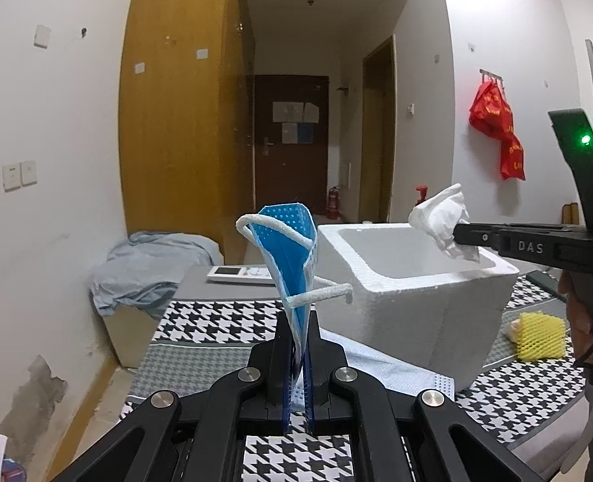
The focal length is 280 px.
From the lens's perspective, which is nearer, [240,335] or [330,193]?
[240,335]

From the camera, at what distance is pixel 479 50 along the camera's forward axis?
112.4 cm

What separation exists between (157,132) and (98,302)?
899 millimetres

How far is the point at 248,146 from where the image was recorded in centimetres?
315.0

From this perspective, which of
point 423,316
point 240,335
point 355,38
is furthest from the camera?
point 355,38

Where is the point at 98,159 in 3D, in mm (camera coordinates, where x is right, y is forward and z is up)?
(-967, 1080, 406)

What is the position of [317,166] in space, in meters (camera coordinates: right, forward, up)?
(0.307, 3.918, 1.073)

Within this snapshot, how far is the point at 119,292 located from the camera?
1.000 metres

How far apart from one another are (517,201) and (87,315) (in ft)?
8.402

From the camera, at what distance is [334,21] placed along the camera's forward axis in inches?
99.38

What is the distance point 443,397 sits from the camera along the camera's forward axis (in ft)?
0.208

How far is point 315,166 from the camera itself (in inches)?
154.28

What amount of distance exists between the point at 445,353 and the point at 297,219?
0.742 feet

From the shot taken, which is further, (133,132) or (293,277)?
(133,132)

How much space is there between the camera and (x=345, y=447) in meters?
0.214

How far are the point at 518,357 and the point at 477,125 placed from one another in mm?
1436

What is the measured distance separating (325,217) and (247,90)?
6.731 feet

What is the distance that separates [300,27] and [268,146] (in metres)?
1.736

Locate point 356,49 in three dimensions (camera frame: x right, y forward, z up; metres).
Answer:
(0.711, 2.730, 2.283)

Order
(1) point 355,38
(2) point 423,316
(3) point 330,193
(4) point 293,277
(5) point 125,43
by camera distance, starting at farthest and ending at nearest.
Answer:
1. (3) point 330,193
2. (1) point 355,38
3. (5) point 125,43
4. (2) point 423,316
5. (4) point 293,277

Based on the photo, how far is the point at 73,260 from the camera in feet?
2.976

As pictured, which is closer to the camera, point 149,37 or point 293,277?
point 293,277

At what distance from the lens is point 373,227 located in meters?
0.347
